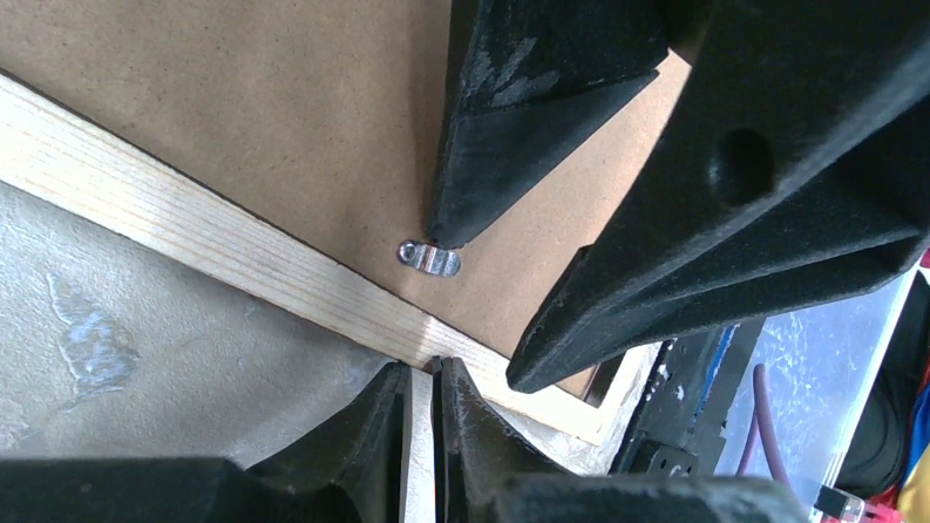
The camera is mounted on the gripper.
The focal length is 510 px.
would 4.2cm of forward travel leave the gripper short of the brown board located at 276,94
a) No b) Yes
a) No
gap between jaw tips and the small metal clip?
a) 3.3cm b) 1.5cm c) 2.2cm
a) 3.3cm
Is the gripper to the left of the brown board located at 276,94 in the image?
a) No b) Yes
a) No
